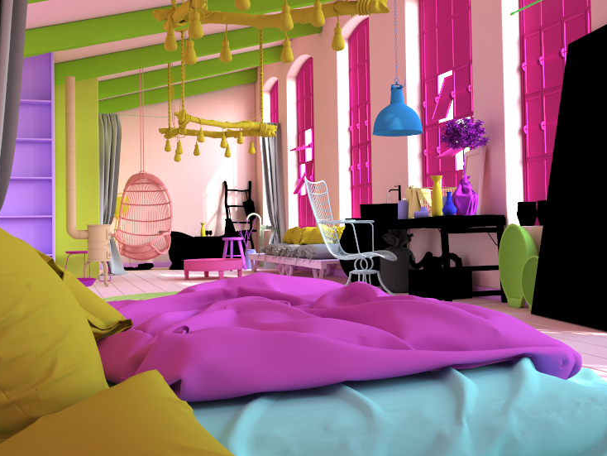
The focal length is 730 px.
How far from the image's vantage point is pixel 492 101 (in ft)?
22.9

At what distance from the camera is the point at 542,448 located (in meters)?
2.02

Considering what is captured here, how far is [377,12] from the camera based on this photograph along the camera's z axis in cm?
527

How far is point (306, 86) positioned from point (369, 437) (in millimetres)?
11533

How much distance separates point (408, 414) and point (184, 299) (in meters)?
1.36

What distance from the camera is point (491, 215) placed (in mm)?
6703

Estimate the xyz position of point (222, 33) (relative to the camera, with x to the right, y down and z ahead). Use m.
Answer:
(-1.22, -2.93, 11.04)

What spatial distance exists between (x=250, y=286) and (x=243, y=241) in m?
11.0

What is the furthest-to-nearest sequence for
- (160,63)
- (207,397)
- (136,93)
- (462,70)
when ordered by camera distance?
(136,93), (160,63), (462,70), (207,397)

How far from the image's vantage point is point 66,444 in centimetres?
153

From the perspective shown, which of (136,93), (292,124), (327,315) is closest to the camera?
(327,315)

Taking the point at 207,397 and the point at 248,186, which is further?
the point at 248,186

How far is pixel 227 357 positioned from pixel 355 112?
909 centimetres

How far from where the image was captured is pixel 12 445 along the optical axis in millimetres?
1597

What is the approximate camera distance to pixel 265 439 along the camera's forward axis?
184 centimetres

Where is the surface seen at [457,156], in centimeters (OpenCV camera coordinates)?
(337, -157, 1582)

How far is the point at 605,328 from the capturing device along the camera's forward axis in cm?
474

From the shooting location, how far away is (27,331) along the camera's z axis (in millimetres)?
1780

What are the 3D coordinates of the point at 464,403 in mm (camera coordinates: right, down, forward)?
(449, 489, 2040)

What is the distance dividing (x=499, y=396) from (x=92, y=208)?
1003cm

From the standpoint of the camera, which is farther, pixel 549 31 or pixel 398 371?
pixel 549 31

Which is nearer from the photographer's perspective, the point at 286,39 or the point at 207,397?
the point at 207,397

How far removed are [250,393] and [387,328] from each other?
2.00 ft
